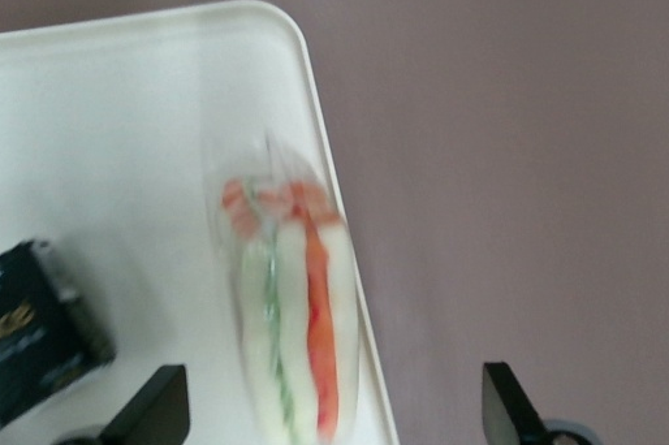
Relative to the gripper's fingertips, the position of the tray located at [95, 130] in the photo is higher.
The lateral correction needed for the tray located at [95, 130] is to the left.
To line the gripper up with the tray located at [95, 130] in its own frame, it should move 0.147 metres left and 0.073 metres up.
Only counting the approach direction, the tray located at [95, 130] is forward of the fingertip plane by 0.137 metres.
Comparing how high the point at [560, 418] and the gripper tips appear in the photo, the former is lower.
